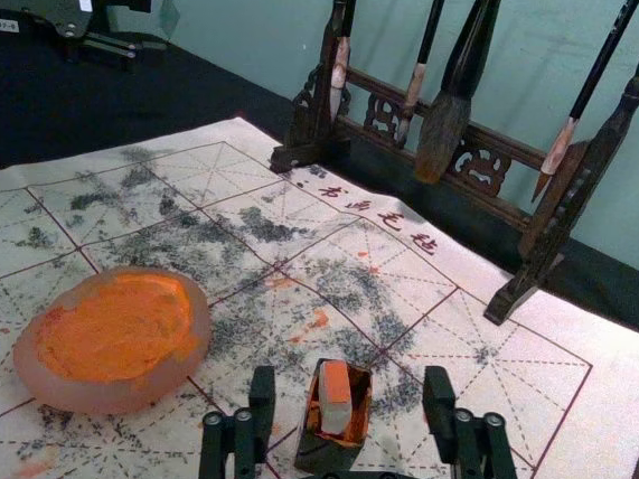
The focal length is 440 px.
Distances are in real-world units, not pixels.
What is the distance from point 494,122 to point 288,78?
30.1 cm

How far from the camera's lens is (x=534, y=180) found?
0.414 meters

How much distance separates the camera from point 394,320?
0.968 ft

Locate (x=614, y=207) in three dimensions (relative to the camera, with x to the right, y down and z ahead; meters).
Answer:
(0.265, -0.029, 0.387)

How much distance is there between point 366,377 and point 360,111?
0.388 metres

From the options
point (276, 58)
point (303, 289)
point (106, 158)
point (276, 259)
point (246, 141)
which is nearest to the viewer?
point (303, 289)

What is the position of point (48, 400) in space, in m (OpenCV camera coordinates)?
(-0.128, 0.076, 0.209)

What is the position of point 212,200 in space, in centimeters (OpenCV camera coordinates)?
(-9.4, -3.4, 38.8)

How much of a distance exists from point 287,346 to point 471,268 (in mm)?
174

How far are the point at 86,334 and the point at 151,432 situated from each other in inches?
2.60

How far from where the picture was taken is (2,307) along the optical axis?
0.866 ft

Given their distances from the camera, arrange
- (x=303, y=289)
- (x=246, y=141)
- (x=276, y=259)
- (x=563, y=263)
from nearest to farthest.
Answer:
(x=303, y=289) → (x=276, y=259) → (x=563, y=263) → (x=246, y=141)

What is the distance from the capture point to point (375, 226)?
0.374 meters

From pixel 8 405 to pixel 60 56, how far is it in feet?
0.838

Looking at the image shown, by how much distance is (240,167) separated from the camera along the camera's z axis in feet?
1.462

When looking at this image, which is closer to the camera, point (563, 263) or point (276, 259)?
point (276, 259)

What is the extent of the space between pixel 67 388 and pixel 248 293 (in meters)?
0.121

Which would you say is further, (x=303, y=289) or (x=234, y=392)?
(x=303, y=289)

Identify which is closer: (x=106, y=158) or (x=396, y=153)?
(x=396, y=153)

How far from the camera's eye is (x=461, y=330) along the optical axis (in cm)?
29.6

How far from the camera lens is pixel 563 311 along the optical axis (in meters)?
0.323

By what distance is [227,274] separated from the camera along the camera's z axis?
314 mm

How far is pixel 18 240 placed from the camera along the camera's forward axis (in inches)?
12.30
